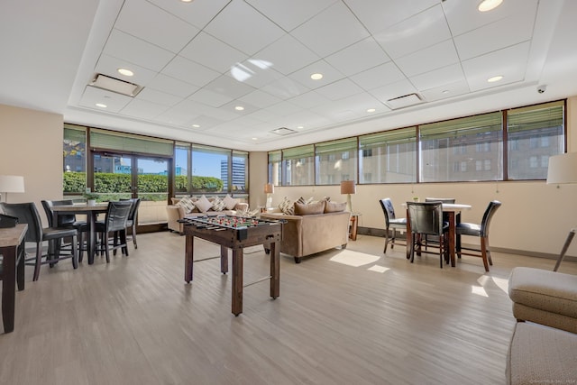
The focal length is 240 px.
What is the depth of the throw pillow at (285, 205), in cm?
482.0
